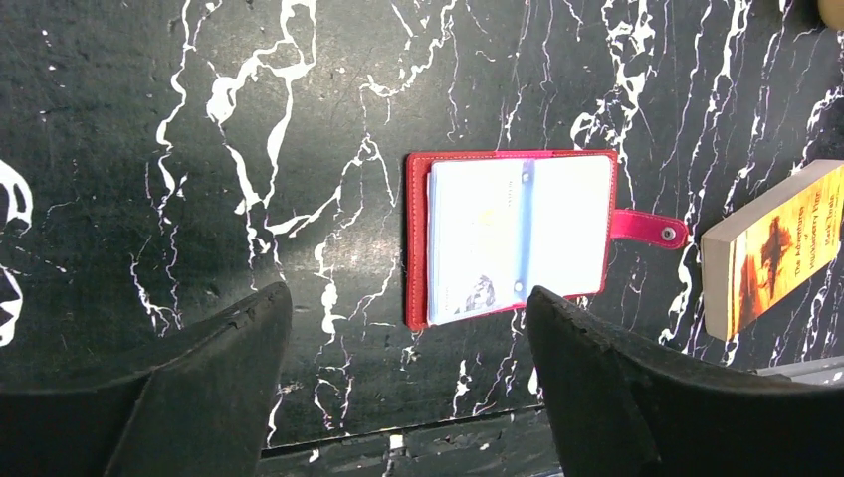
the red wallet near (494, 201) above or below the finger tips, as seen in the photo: above
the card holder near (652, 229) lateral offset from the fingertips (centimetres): right by 16.9
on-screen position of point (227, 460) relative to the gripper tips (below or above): below
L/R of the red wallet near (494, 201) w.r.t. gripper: right
